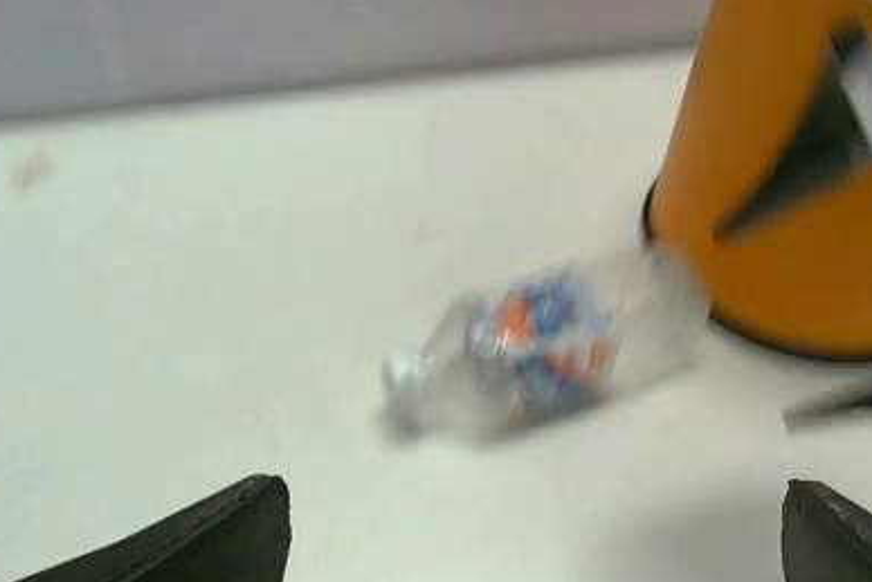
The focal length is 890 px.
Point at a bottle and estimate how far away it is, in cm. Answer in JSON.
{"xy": [536, 335], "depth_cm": 48.6}
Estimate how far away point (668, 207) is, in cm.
59.9
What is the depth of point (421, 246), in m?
0.60
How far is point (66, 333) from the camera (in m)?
0.52
